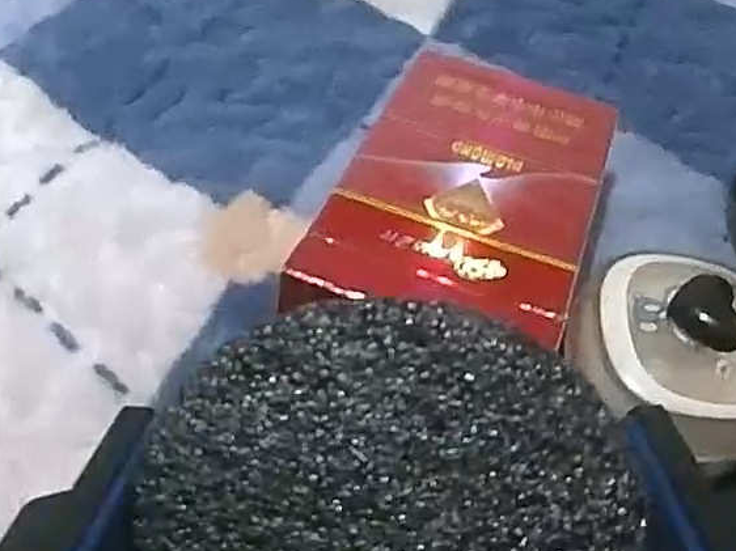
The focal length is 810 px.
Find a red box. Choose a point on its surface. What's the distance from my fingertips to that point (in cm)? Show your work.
Where the fingertips would meet: at (387, 417), depth ≈ 13.1 cm
Red box: at (472, 183), depth ≈ 17.9 cm
Forward = object depth - fingertip depth = 17.9 - 13.1 = 4.8 cm
Right of the fingertips ≈ 1.9 cm
Down from the fingertips ≈ -4.0 cm
Straight-line distance = √(forward² + right² + down²) = √(4.8² + 1.9² + (-4.0)²) = 6.5 cm
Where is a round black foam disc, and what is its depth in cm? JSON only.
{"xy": [392, 508], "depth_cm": 8.8}
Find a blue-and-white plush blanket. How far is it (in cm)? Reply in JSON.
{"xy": [64, 254], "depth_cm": 19.1}
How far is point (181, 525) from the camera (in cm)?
8.9
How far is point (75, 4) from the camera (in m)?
0.265
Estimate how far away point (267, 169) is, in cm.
21.4
